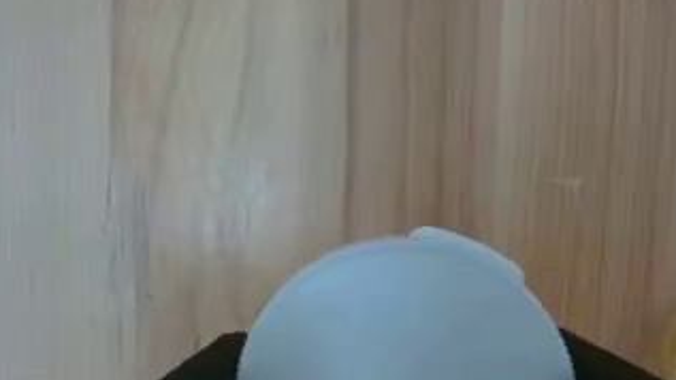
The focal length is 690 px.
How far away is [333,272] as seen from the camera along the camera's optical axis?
3.47 inches

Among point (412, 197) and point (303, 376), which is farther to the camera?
point (412, 197)

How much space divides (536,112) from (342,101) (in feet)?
0.141

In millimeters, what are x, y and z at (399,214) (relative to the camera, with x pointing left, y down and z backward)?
(-14, 6, -156)

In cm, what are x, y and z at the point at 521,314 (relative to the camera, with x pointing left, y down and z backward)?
(-2.3, 1.6, -8.7)

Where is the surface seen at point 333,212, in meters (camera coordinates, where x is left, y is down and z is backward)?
(0.001, 0.005, -0.156)

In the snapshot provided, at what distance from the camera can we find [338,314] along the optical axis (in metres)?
0.088

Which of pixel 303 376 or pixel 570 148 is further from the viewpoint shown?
pixel 570 148

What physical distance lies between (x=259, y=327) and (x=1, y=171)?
10.0 cm

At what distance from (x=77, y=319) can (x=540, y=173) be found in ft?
0.363

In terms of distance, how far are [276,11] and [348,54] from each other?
0.74 inches

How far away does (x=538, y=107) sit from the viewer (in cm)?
15.5

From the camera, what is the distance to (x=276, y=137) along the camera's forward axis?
157 mm

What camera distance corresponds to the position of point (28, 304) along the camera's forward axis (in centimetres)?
15.7

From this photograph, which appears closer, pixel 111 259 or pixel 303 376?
pixel 303 376

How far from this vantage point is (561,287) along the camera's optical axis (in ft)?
0.501

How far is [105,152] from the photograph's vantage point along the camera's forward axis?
15.8cm

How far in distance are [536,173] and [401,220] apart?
31mm

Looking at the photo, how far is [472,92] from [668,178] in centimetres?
4.7

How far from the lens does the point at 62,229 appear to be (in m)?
0.158

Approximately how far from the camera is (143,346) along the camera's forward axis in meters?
0.156
